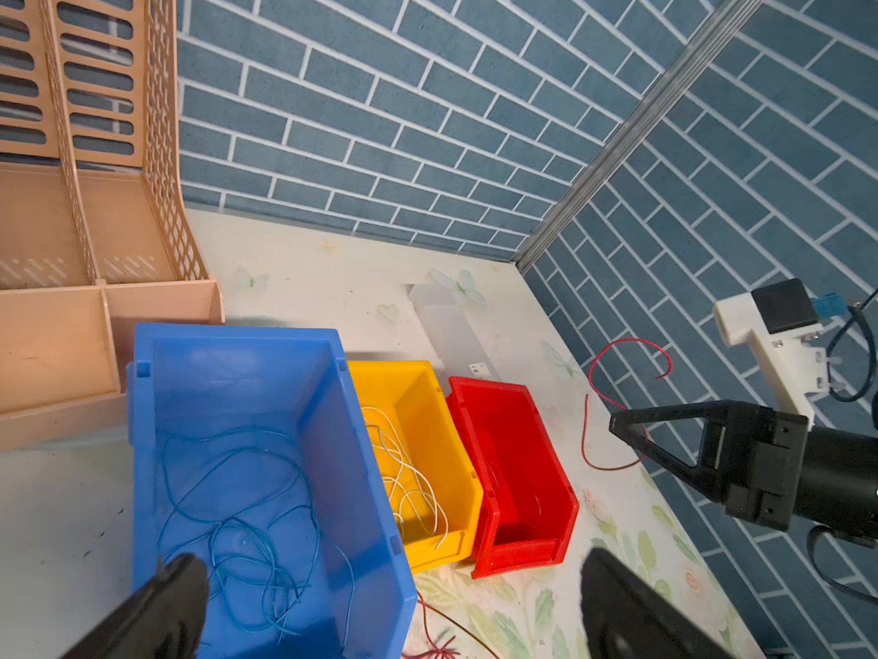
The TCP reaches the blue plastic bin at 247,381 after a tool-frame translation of 0.12 m left, 0.10 m down and 0.22 m forward.
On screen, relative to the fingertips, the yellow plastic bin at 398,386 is higher.
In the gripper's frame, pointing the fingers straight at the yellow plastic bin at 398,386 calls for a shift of 0.01 m right and 0.15 m down.
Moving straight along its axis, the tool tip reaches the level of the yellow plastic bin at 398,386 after 0.30 m.
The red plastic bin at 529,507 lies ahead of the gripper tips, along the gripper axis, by 0.25 m.
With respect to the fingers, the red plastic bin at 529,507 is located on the right.
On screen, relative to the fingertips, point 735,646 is lower.
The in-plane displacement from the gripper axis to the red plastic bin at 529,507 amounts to 0.16 m right and 0.27 m down.
